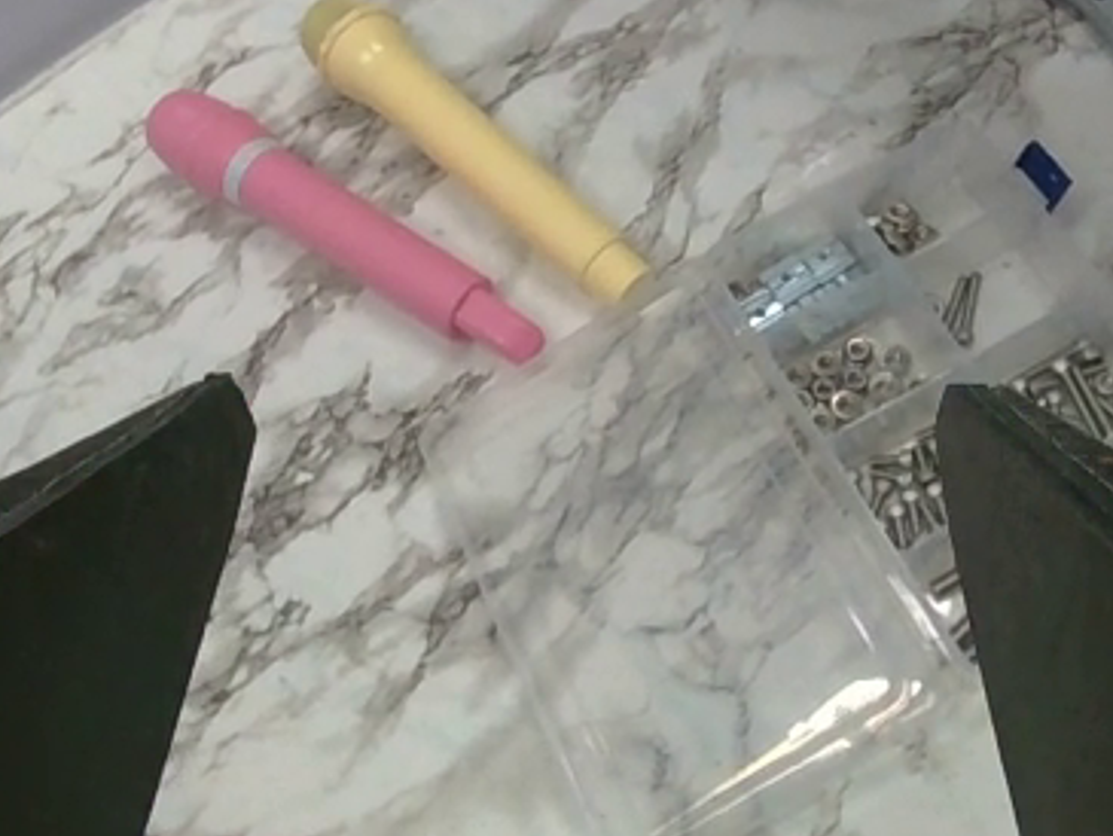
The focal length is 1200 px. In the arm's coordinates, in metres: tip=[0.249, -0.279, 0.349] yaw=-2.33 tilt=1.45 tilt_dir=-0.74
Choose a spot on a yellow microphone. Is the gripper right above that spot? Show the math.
Yellow microphone: pixel (477, 147)
Where the gripper would land: (766, 816)
Offset right in the picture: about -0.114 m
Offset up in the picture: about 0.282 m
Picture right, in the arm's axes = (cos(yaw), sin(yaw)) = (cos(-2.33), sin(-2.33)) = (-0.688, -0.725)
Picture up, in the arm's axes = (-sin(yaw), cos(yaw)) = (0.725, -0.688)
Move = offset right * picture right + offset up * picture up = -0.114 * (-0.688, -0.725) + 0.282 * (0.725, -0.688) = (0.283, -0.111) m
New position = tip + move = (0.249, -0.279) + (0.283, -0.111) = (0.532, -0.390) m
Distance to move = sqrt(0.283^2 + (-0.111)^2) = 0.304 m
Lined up (within 0.02 m)? 0.304 >= 0.02, so no
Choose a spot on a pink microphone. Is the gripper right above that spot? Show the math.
Pink microphone: pixel (324, 218)
Where the gripper would land: (766, 816)
Offset right in the picture: about -0.184 m
Offset up in the picture: about 0.250 m
Picture right, in the arm's axes = (cos(yaw), sin(yaw)) = (cos(-2.33), sin(-2.33)) = (-0.688, -0.725)
Picture up, in the arm's axes = (-sin(yaw), cos(yaw)) = (0.725, -0.688)
Move = offset right * picture right + offset up * picture up = -0.184 * (-0.688, -0.725) + 0.250 * (0.725, -0.688) = (0.308, -0.039) m
New position = tip + move = (0.249, -0.279) + (0.308, -0.039) = (0.557, -0.318) m
Distance to move = sqrt(0.308^2 + (-0.039)^2) = 0.310 m
Lined up (within 0.02 m)? 0.310 >= 0.02, so no
